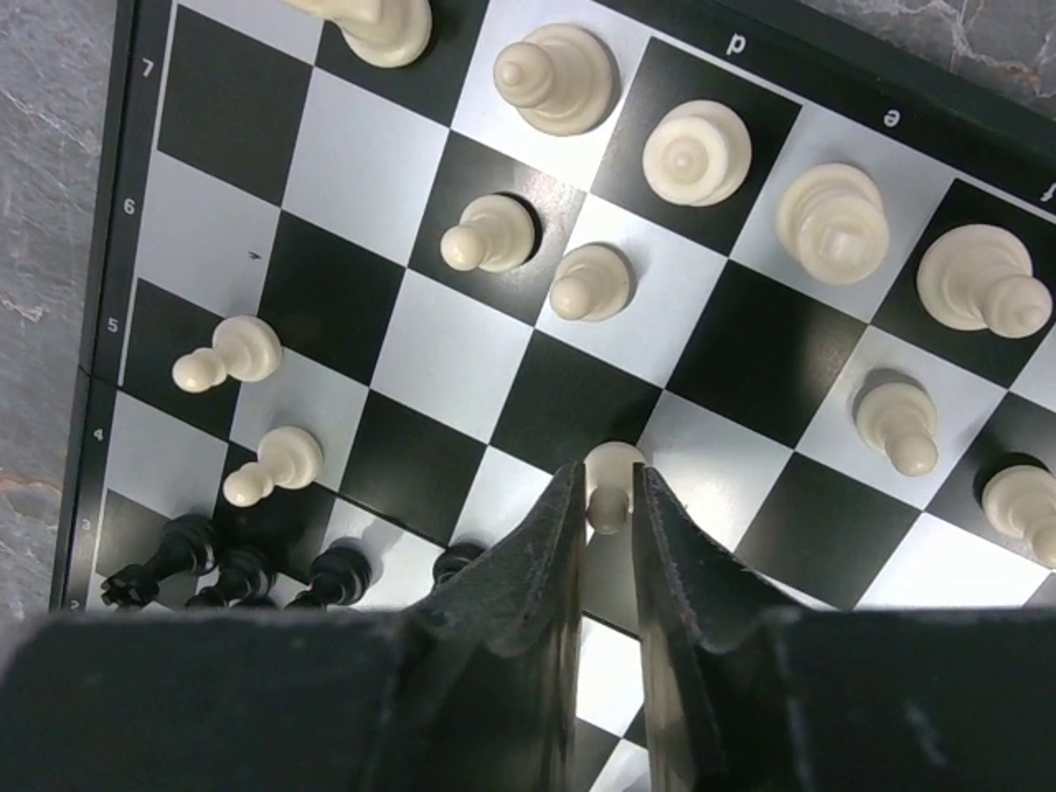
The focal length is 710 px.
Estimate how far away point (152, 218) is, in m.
0.165
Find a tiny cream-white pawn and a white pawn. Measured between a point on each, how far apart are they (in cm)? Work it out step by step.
Tiny cream-white pawn: at (1025, 495), depth ≈ 14.4 cm
White pawn: at (243, 353), depth ≈ 16.3 cm
Gap in the image plane ≈ 17.2 cm
Depth gap = 16.3 - 14.4 = 1.9 cm
Straight-line distance = √(gap in the image plane² + depth gap²) = √(17.2² + 1.9²) = 17.3 cm
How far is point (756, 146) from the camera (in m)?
0.137
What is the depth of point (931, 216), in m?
0.136
